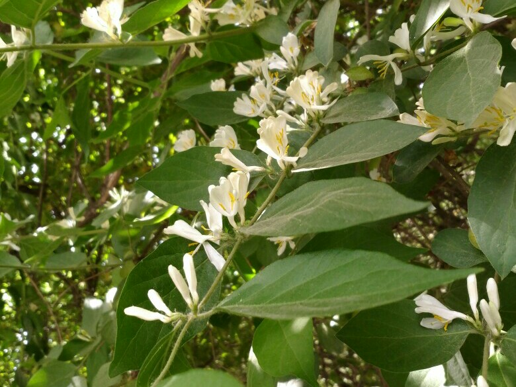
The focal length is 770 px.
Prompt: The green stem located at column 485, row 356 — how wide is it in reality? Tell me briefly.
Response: 0.2 centimeters or so.

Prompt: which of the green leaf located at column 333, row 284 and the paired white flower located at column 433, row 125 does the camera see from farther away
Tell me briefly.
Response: The paired white flower is farther.

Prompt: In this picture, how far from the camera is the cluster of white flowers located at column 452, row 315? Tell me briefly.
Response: 25.2 centimeters, roughly.

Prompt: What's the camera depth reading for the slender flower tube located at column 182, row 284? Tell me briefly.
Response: The camera is 23.6 centimeters from the slender flower tube located at column 182, row 284.

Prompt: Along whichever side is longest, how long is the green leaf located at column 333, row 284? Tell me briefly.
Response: Maybe 6.6 centimeters.

